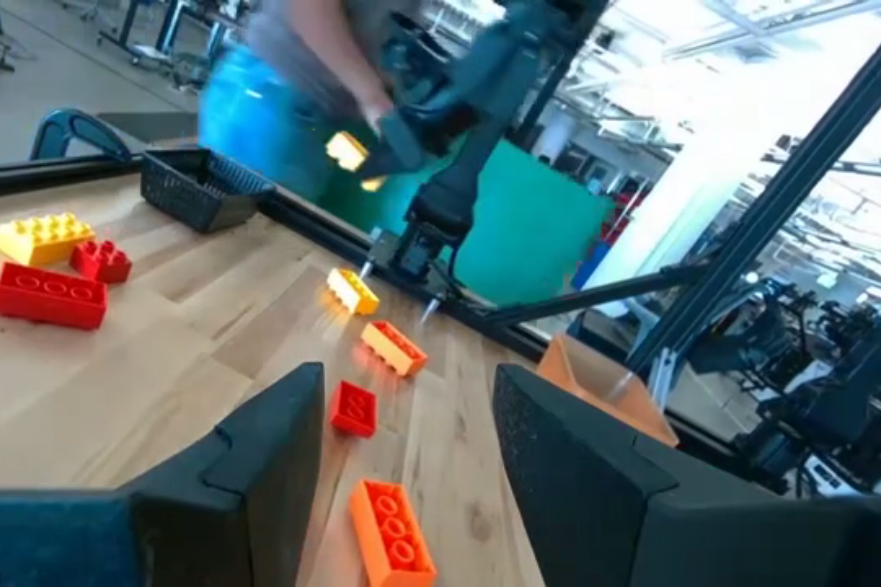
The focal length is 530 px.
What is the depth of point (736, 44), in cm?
426.1
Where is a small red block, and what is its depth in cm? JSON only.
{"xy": [354, 405], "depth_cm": 41.1}
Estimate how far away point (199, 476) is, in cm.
6.1
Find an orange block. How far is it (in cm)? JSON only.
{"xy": [397, 561], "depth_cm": 29.2}
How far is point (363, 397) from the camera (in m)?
0.426
